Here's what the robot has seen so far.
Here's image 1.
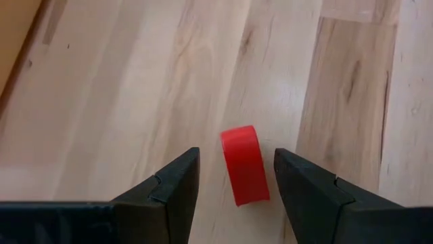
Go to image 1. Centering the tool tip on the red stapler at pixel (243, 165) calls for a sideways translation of 0.2cm to the right.
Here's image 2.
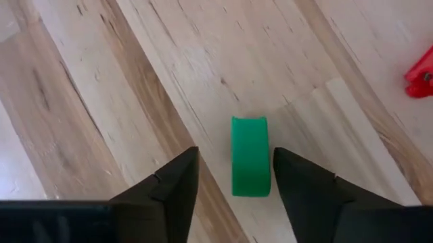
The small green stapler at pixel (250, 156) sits 1.1cm from the gripper's fingertips.
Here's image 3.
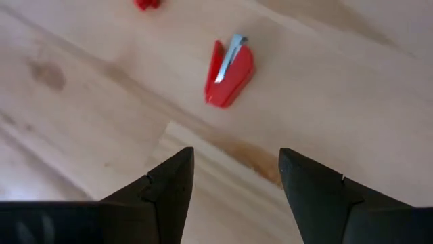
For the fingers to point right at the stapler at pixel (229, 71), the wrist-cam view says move up.
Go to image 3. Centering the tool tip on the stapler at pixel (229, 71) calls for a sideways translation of 0.4cm to the left.
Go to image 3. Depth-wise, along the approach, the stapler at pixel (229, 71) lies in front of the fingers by 3.4cm.
